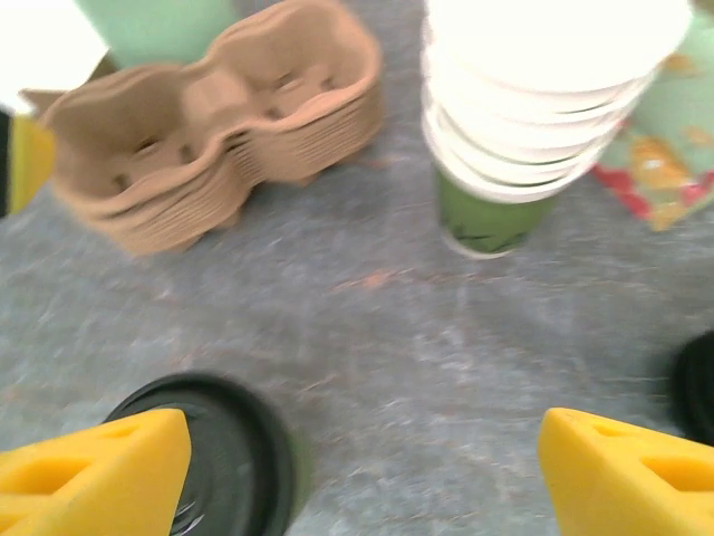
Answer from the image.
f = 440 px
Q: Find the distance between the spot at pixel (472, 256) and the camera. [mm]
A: About 306 mm.
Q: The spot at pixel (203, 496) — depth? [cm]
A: About 15.1 cm.
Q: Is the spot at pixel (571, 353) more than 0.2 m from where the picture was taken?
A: Yep.
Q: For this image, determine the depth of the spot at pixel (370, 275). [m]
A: About 0.312 m.
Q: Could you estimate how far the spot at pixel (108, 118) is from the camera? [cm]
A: About 28.5 cm.
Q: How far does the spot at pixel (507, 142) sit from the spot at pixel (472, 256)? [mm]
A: About 137 mm.
